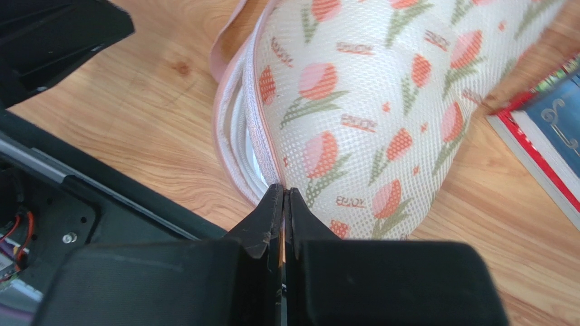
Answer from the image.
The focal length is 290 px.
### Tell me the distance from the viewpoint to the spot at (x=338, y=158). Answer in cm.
18

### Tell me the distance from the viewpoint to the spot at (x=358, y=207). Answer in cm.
19

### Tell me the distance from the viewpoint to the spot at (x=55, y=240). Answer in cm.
28

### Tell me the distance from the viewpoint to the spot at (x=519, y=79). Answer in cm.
23

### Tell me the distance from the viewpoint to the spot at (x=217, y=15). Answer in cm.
26

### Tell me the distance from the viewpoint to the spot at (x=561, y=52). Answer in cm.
23

